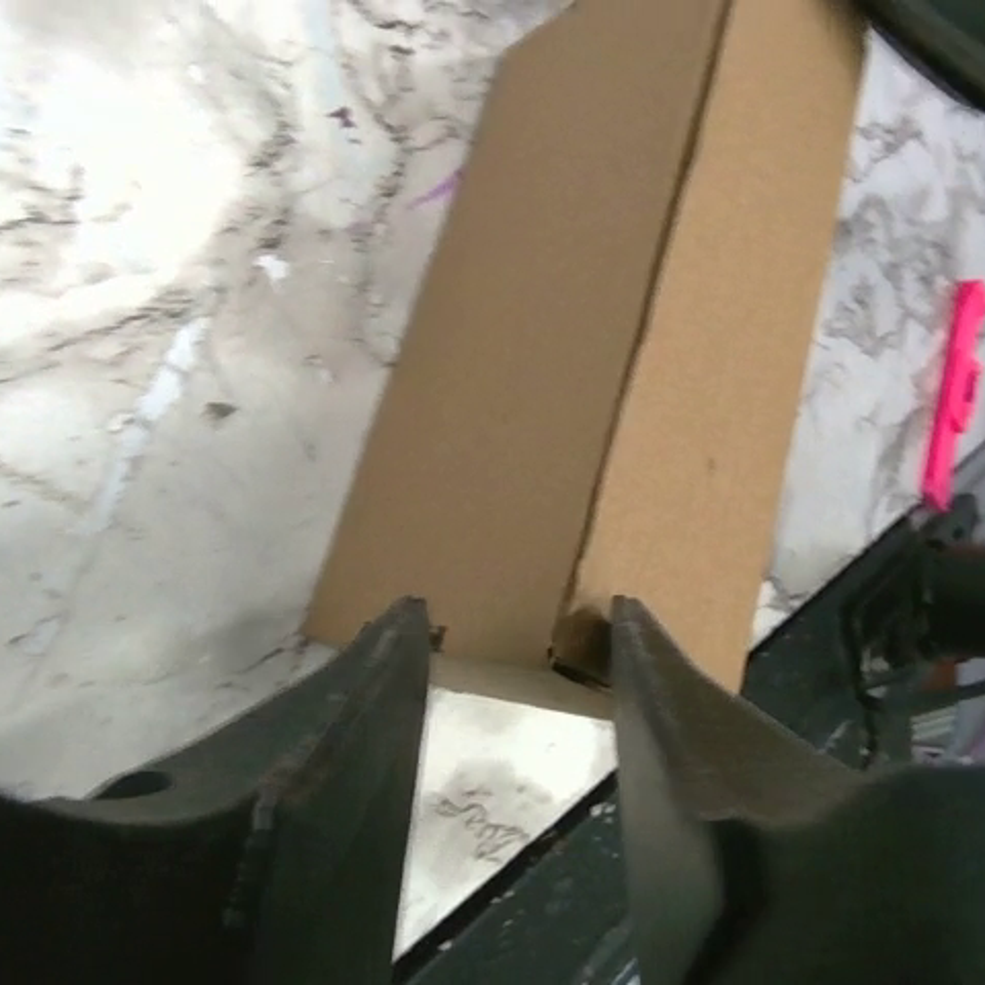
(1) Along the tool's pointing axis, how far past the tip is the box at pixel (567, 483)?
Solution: About 2.6 centimeters.
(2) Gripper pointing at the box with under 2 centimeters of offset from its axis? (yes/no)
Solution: yes
